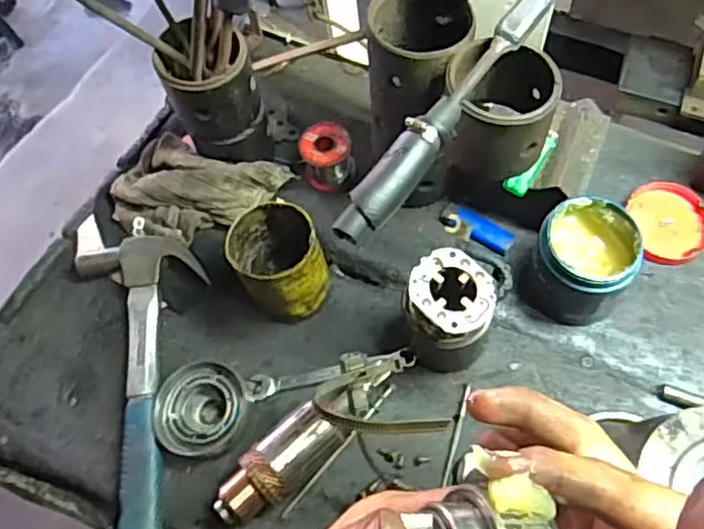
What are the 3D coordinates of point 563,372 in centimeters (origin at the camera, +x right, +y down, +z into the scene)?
(20.5, 10.2, 61.9)

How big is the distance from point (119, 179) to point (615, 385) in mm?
543

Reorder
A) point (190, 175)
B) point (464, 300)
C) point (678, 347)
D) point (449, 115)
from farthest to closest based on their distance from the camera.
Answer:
point (190, 175), point (678, 347), point (464, 300), point (449, 115)

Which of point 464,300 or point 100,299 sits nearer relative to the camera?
point 464,300

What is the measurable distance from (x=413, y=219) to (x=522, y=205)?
0.431ft

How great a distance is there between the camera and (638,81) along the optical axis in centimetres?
97.3

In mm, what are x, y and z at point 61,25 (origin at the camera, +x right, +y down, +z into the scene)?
(-1047, -886, 2488)

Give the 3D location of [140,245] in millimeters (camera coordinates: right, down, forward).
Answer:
(-203, -22, 680)

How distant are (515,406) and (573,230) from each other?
0.353 metres

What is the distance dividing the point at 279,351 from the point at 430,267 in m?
0.200

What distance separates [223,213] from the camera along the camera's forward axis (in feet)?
2.242

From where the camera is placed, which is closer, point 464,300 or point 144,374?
point 464,300

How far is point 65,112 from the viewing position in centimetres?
194.5

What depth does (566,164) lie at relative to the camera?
23.74 inches

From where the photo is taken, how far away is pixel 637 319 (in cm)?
63.3

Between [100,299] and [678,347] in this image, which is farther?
[100,299]

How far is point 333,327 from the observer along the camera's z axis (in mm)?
659

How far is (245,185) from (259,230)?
0.083 metres

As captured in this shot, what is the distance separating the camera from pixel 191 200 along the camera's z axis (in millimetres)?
682

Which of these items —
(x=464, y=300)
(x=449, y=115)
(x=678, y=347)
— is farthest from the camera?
(x=678, y=347)

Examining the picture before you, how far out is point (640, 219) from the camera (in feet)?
2.227

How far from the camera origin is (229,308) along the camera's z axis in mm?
676

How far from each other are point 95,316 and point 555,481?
1.796ft
